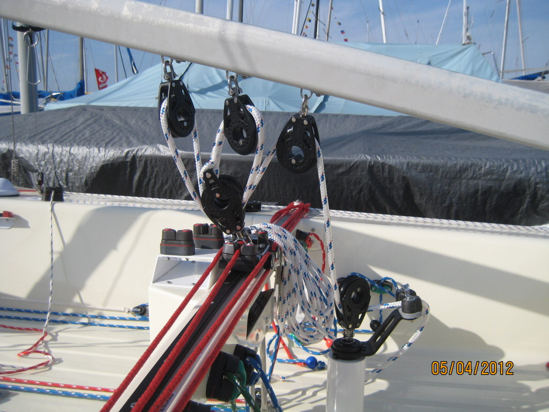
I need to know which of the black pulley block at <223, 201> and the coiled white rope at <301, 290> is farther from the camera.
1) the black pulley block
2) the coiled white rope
2
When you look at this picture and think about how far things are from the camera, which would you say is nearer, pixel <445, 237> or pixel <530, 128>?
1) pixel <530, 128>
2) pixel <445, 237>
1
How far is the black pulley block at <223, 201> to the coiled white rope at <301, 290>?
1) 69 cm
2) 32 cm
2
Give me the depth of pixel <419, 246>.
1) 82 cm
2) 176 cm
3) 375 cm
2
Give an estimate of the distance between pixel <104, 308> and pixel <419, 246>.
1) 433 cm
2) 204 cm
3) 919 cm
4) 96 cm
4
